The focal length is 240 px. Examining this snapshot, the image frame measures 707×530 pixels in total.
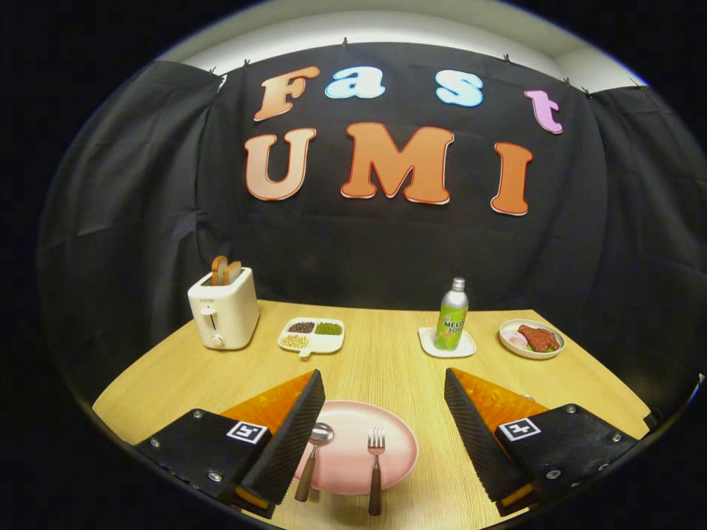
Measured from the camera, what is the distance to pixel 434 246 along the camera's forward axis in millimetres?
756

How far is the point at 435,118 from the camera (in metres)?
0.648

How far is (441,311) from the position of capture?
48.5cm

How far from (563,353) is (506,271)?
42.0 cm

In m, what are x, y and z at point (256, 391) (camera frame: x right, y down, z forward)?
(-0.185, 0.255, 0.355)

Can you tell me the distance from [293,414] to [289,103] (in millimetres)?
1020

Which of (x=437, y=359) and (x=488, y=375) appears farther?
(x=437, y=359)

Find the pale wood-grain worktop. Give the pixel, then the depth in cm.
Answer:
(386, 360), 46.9 cm

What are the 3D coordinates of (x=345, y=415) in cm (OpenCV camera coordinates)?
(-2.1, 26.4, 30.4)

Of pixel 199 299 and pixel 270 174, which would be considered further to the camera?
pixel 270 174

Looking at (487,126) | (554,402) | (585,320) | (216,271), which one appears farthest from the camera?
(585,320)

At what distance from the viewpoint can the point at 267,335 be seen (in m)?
0.559

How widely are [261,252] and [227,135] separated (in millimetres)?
602

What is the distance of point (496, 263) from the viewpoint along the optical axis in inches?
29.17

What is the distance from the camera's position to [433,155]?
68.3 cm

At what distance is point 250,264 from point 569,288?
130.5cm

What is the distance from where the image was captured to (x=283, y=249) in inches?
32.49

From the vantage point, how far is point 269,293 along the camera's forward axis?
87.2 centimetres
